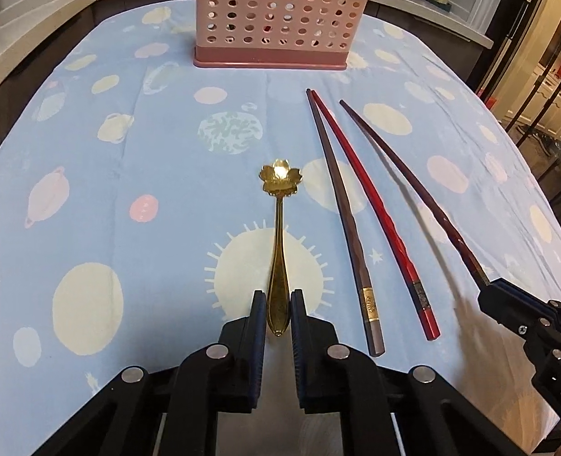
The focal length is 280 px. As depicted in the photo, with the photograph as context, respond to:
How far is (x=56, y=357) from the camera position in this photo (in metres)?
0.11

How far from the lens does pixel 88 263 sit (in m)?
0.14

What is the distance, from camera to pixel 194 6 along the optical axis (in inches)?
13.67

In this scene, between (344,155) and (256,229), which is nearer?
(256,229)

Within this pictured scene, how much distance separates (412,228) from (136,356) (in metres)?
0.19

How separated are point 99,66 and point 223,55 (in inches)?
6.30

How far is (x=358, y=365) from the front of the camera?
7.2cm

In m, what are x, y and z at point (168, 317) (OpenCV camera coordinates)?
(-0.059, 0.047, 0.133)

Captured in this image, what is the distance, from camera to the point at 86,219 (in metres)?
0.15

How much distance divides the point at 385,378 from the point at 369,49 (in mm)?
446

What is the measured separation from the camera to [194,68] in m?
0.25

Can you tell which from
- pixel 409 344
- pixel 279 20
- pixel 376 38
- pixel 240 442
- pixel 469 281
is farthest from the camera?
pixel 376 38

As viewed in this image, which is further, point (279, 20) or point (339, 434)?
point (279, 20)

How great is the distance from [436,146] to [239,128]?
19.7 cm

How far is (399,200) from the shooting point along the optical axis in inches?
7.81

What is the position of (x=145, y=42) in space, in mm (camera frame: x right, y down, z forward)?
(-181, -249, 281)

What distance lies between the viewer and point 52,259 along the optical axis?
133mm

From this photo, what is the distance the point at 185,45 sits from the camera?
0.28 meters

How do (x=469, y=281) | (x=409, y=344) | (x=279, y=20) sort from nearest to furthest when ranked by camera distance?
1. (x=409, y=344)
2. (x=469, y=281)
3. (x=279, y=20)

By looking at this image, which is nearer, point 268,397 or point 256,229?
point 268,397

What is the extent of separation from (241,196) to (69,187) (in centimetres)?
13.1

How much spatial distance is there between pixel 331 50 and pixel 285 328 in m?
0.30

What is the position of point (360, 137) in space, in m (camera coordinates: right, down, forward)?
(0.070, -0.079, 0.229)
